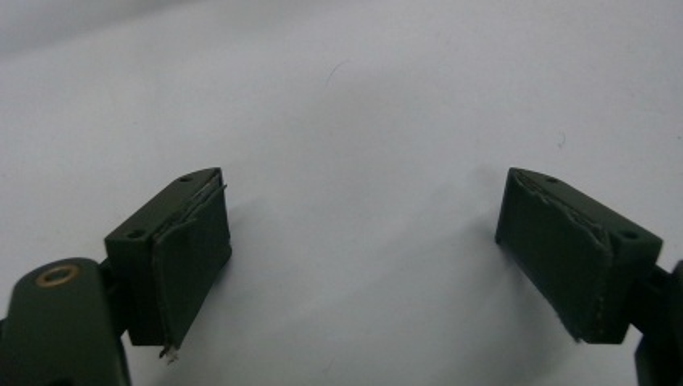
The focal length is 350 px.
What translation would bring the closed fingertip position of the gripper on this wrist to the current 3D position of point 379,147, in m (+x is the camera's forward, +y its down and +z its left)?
(0.007, -0.022, -0.003)

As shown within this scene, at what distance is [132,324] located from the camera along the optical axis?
0.07 metres

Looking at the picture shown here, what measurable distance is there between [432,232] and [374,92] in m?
0.06

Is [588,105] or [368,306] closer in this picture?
[368,306]

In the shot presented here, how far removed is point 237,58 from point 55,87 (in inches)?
2.67

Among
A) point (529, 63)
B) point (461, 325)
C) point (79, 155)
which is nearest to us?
point (461, 325)

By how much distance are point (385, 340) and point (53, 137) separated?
0.13 meters

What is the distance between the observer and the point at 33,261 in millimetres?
101

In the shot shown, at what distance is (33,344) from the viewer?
47 millimetres

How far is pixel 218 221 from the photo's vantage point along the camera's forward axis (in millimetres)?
86

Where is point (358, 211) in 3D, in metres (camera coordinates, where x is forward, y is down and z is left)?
(0.109, 0.006, -0.006)

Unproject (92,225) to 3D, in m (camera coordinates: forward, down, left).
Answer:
(0.106, 0.010, 0.075)

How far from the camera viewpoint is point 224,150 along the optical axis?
11.8 cm

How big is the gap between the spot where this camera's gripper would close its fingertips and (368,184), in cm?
0.9

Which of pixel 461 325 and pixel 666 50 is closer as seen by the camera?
pixel 461 325

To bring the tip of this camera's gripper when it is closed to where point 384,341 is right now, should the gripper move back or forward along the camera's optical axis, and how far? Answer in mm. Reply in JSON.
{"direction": "back", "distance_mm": 20}

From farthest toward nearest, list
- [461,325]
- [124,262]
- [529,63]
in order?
[529,63], [461,325], [124,262]

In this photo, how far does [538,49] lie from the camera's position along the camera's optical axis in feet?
0.47

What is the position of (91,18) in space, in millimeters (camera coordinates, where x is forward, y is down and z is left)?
(145, -73, 105)

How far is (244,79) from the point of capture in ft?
0.43

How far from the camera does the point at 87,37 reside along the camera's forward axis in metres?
0.14

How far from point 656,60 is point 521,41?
2.10 inches

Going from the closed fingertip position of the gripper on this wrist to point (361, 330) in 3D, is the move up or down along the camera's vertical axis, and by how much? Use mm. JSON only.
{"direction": "down", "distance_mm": 31}

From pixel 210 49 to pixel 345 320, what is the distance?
115mm

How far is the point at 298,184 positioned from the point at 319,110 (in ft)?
0.10

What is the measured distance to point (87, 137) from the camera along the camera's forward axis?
0.12m

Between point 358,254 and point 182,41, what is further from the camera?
point 182,41
